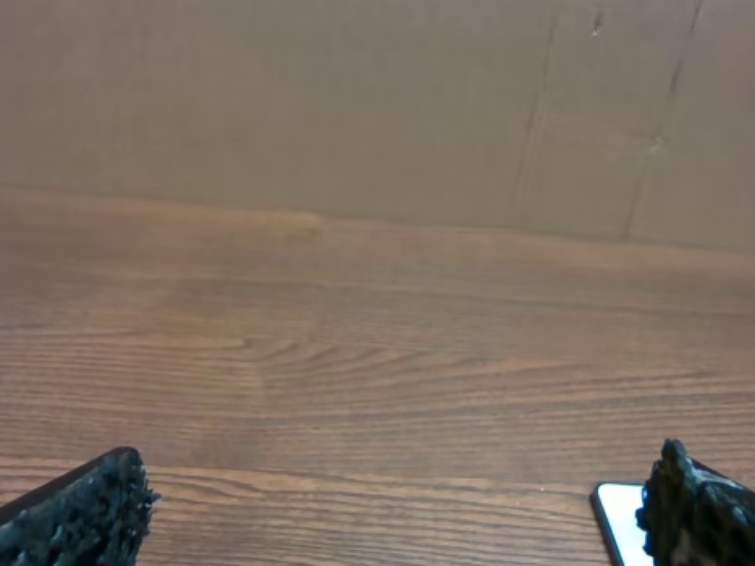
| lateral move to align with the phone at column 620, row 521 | Right 117 millimetres. |
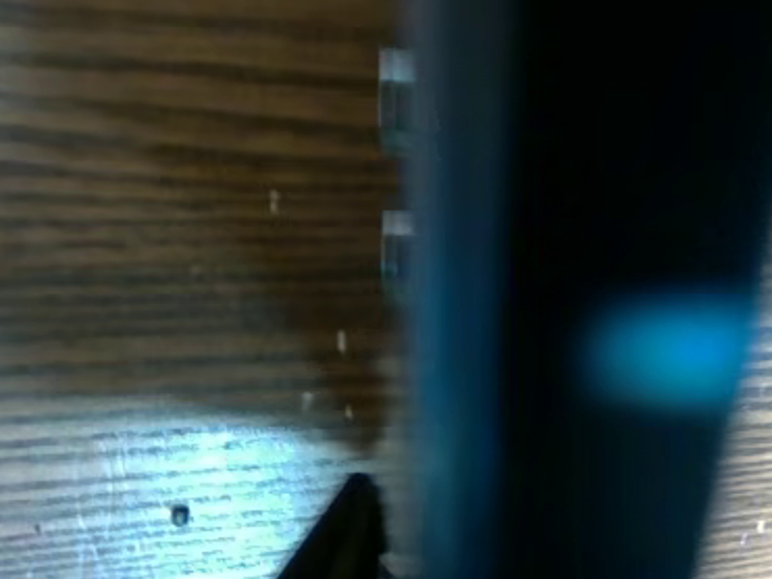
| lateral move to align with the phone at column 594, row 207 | Right 25 millimetres. |
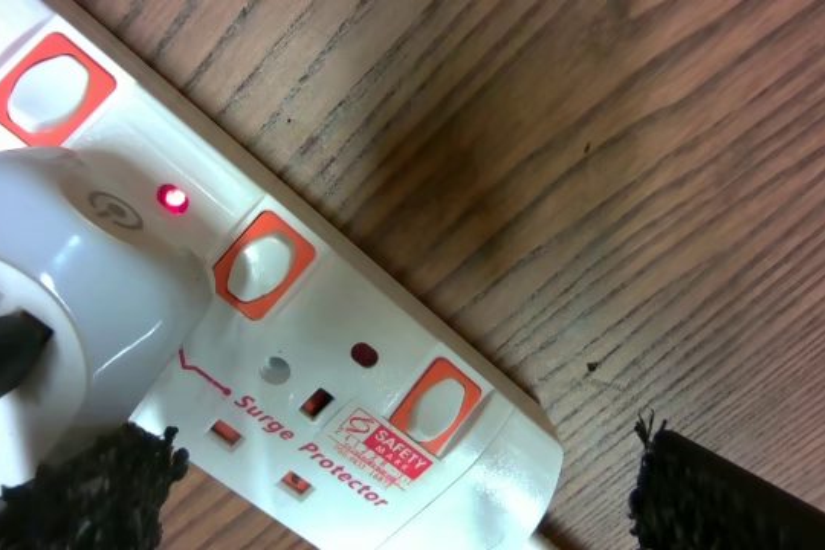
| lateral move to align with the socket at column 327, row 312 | Left 18 millimetres. |
